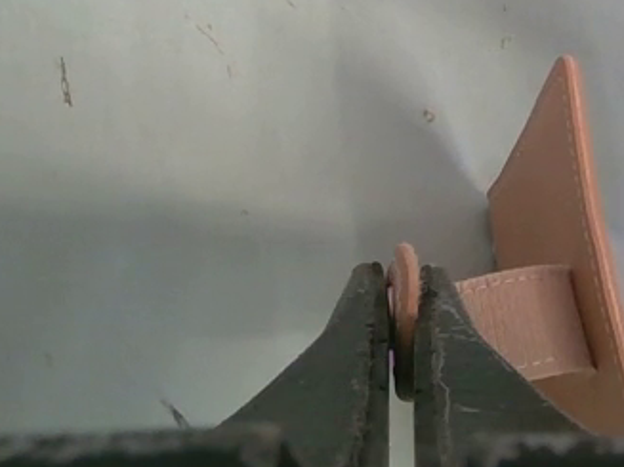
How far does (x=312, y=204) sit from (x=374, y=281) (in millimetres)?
64

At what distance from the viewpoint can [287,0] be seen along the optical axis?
215 mm

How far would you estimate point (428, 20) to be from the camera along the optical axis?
249mm

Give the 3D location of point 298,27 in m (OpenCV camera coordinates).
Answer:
(-0.003, -0.054, 0.214)

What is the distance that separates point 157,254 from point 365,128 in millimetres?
73

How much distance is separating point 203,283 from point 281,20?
77mm

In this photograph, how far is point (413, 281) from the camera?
133mm

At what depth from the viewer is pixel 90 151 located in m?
0.168

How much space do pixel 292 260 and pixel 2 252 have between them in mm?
62

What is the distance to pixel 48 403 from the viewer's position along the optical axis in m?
0.149

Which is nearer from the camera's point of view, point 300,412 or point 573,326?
point 300,412

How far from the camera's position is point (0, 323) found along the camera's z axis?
14.8 cm

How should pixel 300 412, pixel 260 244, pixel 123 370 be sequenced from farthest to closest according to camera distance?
pixel 260 244, pixel 123 370, pixel 300 412

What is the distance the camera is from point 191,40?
0.192m

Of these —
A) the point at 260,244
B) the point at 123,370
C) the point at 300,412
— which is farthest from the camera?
the point at 260,244

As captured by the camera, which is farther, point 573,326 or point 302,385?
point 573,326

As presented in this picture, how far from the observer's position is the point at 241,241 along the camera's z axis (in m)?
0.182

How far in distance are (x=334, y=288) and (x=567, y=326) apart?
54 mm

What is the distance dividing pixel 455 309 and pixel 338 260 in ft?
0.265

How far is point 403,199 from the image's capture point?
217 millimetres

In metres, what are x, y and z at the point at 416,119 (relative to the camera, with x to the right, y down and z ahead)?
(0.030, -0.033, 0.230)

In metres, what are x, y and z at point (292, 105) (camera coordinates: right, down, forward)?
(-0.004, -0.032, 0.204)

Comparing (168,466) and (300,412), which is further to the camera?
(300,412)
